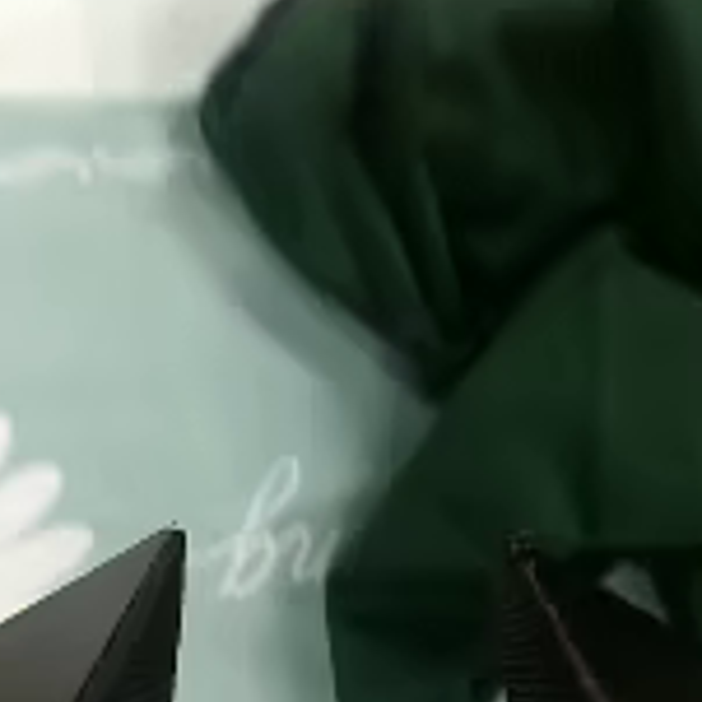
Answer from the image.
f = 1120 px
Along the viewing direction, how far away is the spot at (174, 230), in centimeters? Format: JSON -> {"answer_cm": 31.4}
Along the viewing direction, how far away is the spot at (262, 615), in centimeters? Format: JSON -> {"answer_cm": 31.4}
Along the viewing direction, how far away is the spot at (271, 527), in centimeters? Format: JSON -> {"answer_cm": 31.7}
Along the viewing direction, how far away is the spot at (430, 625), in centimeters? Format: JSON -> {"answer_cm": 32.2}
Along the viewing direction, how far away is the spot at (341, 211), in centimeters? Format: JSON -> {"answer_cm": 32.8}
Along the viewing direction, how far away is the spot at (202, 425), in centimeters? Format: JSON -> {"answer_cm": 31.1}
